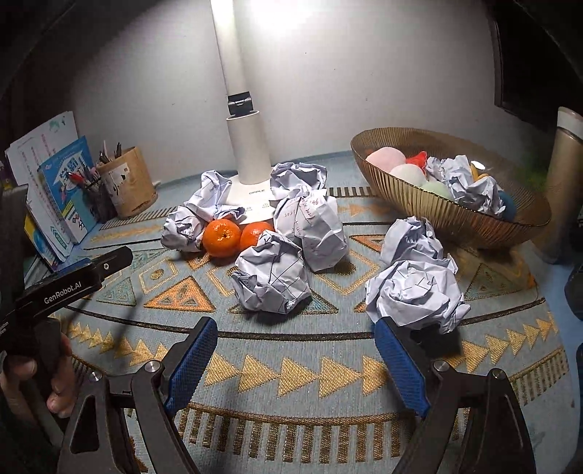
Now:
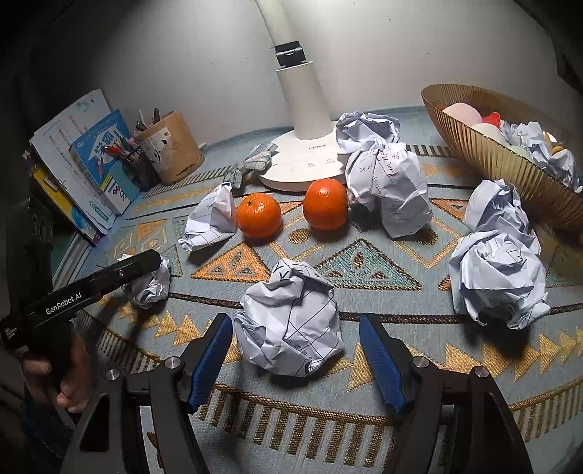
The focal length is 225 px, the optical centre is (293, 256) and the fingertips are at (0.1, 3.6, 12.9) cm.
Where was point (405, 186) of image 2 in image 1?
[321, 227]
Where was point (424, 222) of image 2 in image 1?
[341, 256]
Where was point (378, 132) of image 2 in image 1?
[305, 180]
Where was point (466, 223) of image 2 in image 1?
[382, 256]
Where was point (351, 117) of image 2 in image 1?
[282, 167]
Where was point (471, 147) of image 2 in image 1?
[386, 189]
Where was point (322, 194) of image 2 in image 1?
[254, 235]
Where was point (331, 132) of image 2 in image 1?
[269, 179]
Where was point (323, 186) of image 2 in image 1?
[255, 229]
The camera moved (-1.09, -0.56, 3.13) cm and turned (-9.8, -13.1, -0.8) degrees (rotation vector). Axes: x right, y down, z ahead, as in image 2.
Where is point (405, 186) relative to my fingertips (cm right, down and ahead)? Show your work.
Match in image 1: (321, 227)
Lens distortion: too large to triangulate
Depth by eye ≈ 12.4 cm
Right of the camera ≈ 7.0 cm
Down from the camera ≈ -4.4 cm
From the fingertips = (right, down, depth) - fingertips = (7.0, -4.4, 12.4) - (0.1, 3.6, 12.9) = (6.9, -8.0, -0.5) cm
Between the fingers? no
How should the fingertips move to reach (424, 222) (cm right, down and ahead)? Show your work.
Match in image 1: (341, 256)
Lens distortion: too large to triangulate
Depth by eye ≈ 13.3 cm
Right of the camera ≈ 8.9 cm
Down from the camera ≈ -2.3 cm
From the fingertips = (right, down, depth) - fingertips = (8.9, -2.3, 13.3) - (0.1, 3.6, 12.9) = (8.8, -5.9, 0.4) cm
Between the fingers? no
